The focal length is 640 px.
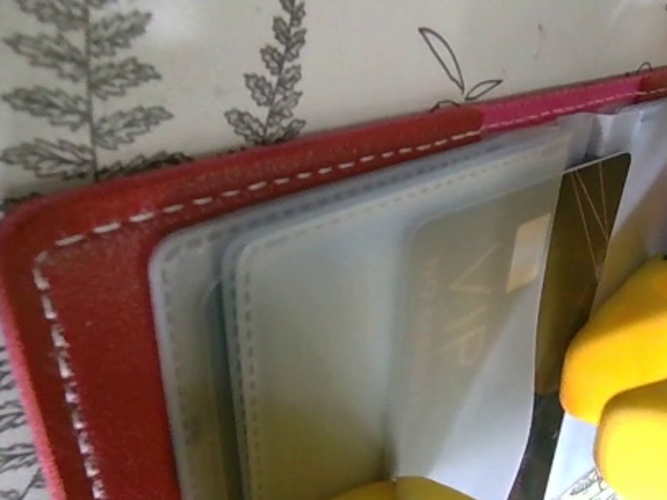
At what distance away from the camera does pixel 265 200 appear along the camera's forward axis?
0.066 m

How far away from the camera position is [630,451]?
9.2 cm

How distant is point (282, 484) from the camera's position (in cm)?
7.7

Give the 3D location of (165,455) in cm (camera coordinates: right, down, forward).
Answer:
(-1.8, 2.2, 6.7)

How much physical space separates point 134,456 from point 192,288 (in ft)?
0.063

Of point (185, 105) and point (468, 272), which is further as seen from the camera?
point (468, 272)

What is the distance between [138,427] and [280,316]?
0.018 m

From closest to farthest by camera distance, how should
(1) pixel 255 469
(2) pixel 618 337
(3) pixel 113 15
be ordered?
(3) pixel 113 15 → (1) pixel 255 469 → (2) pixel 618 337

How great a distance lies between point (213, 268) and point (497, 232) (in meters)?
0.043

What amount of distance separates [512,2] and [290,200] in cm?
4.1

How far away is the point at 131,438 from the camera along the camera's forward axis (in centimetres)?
6.4

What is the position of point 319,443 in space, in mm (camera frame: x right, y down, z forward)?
(-2, 24, 78)

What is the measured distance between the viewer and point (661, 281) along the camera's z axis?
0.121 m

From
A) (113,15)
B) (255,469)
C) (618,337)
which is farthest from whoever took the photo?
(618,337)

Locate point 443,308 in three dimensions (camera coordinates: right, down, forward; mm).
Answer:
(15, 8, 85)

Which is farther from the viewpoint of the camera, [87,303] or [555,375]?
[555,375]

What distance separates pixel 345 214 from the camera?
6.8 centimetres

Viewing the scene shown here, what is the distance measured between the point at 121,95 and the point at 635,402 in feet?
0.266

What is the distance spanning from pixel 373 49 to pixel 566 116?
0.040 meters

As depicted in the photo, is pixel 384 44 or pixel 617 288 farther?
pixel 617 288

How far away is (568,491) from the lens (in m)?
0.177

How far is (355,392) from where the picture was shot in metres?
0.079

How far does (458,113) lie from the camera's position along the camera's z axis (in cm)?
8.0
